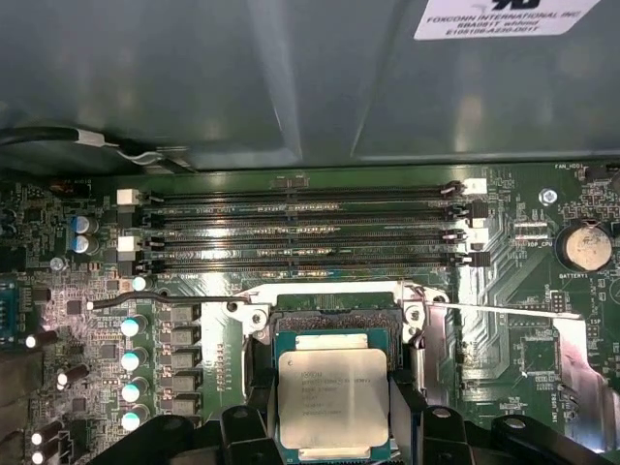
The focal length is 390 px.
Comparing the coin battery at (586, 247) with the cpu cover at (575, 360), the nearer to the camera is the cpu cover.
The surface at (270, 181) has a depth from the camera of 17.8cm.
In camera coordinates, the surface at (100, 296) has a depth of 17.9cm.
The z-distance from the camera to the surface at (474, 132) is 13.8cm.
